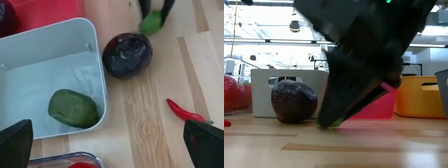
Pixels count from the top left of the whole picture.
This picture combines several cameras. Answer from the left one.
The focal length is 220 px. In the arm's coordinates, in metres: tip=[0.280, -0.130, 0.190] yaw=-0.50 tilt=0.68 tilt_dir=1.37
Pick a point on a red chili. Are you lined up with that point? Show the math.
Red chili: at (184, 111)
Going straight down, the gripper lands at: (130, 149)
Gap right in the image: about 0.072 m
Gap up in the image: about 0.046 m
Image right, in the arm's axes = (cos(yaw), sin(yaw)) = (cos(-0.50), sin(-0.50)) = (0.878, -0.479)
Image up, in the arm's axes = (-sin(yaw), cos(yaw)) = (0.479, 0.878)
Move = gap right * image right + gap up * image up = 0.072 * (0.878, -0.479) + 0.046 * (0.479, 0.878) = (0.085, 0.006) m
New position = tip + move = (0.280, -0.130) + (0.085, 0.006) = (0.365, -0.124) m
Distance to move = sqrt(0.085^2 + 0.006^2) = 0.085 m
Lined up (within 0.02 m)? 0.085 >= 0.02, so no
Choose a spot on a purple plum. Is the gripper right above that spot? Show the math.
Purple plum: at (127, 55)
Going straight down, the gripper lands at: (130, 149)
Gap right in the image: about 0.005 m
Gap up in the image: about 0.109 m
Image right, in the arm's axes = (cos(yaw), sin(yaw)) = (cos(-0.50), sin(-0.50)) = (0.878, -0.479)
Image up, in the arm's axes = (-sin(yaw), cos(yaw)) = (0.479, 0.878)
Move = gap right * image right + gap up * image up = 0.005 * (0.878, -0.479) + 0.109 * (0.479, 0.878) = (0.057, 0.093) m
New position = tip + move = (0.280, -0.130) + (0.057, 0.093) = (0.337, -0.037) m
Distance to move = sqrt(0.057^2 + 0.093^2) = 0.109 m
Lined up (within 0.02 m)? 0.109 >= 0.02, so no
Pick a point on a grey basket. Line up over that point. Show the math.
Grey basket: at (32, 76)
Going straight down, the gripper lands at: (130, 149)
Gap right in the image: about -0.151 m
Gap up in the image: about 0.117 m
Image right, in the arm's axes = (cos(yaw), sin(yaw)) = (cos(-0.50), sin(-0.50)) = (0.878, -0.479)
Image up, in the arm's axes = (-sin(yaw), cos(yaw)) = (0.479, 0.878)
Move = gap right * image right + gap up * image up = -0.151 * (0.878, -0.479) + 0.117 * (0.479, 0.878) = (-0.077, 0.175) m
New position = tip + move = (0.280, -0.130) + (-0.077, 0.175) = (0.203, 0.045) m
Distance to move = sqrt((-0.077)^2 + 0.175^2) = 0.191 m
Lined up before moving (within 0.02 m)? 0.191 >= 0.02, so no
